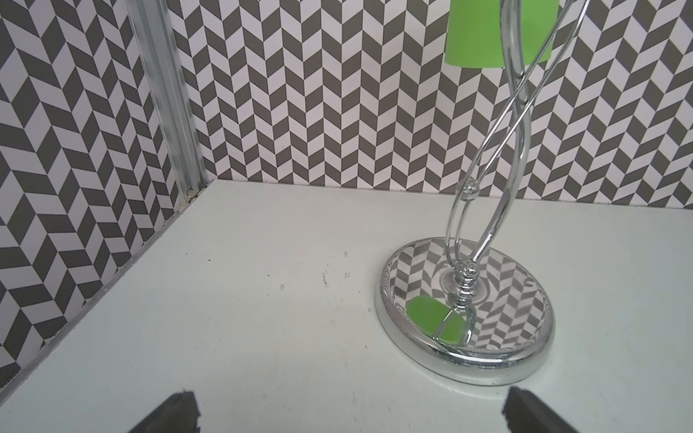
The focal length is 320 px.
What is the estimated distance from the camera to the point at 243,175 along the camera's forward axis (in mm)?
511

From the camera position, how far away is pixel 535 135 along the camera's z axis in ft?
1.44

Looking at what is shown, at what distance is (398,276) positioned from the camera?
308 mm

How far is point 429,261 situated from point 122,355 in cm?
28.4

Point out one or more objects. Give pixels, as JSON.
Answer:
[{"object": "chrome wire stand", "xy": [467, 317]}, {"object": "green glass", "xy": [478, 6]}]

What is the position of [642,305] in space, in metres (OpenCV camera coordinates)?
(0.279, 0.078, 0.310)

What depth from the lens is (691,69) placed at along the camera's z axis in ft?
1.27

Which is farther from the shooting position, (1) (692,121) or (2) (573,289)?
(1) (692,121)

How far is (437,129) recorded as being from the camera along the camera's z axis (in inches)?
17.60

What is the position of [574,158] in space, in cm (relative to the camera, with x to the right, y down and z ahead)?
(31.0, -7.5, 44.9)

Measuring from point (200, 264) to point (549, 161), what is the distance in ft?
1.54

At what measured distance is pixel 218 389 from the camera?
234mm

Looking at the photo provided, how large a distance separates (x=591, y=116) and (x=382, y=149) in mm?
266

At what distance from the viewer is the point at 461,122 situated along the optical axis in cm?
43.9

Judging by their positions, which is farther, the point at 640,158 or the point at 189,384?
the point at 640,158

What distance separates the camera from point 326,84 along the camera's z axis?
43.5cm

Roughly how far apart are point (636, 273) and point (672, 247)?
0.296ft

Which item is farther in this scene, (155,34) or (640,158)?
(640,158)
